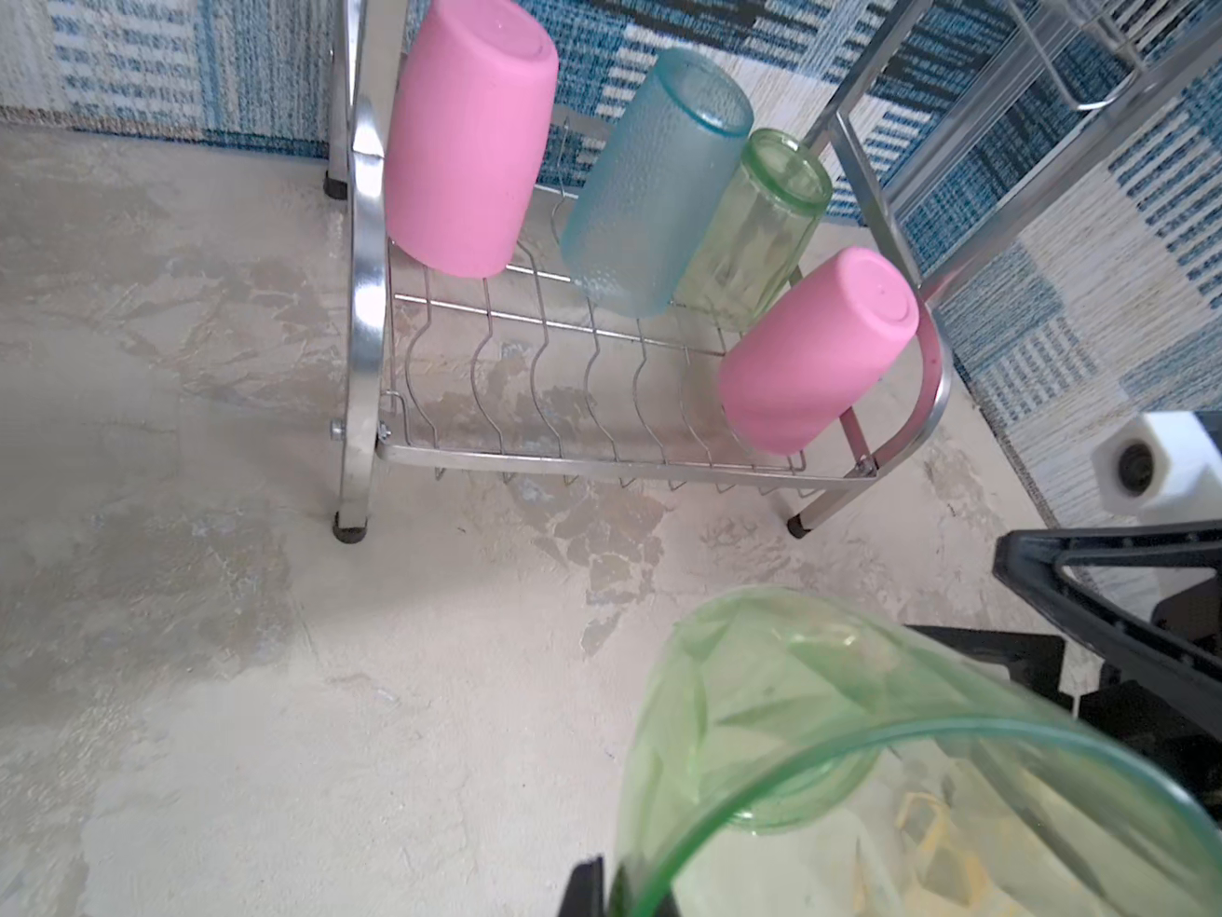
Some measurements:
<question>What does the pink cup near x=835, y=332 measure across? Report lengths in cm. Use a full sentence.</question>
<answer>A gripper closing on the pink cup near x=835, y=332 needs an opening of about 7.0 centimeters.</answer>
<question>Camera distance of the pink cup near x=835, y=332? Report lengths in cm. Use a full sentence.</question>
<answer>The camera's distance to the pink cup near x=835, y=332 comes out to 33.6 centimeters.</answer>
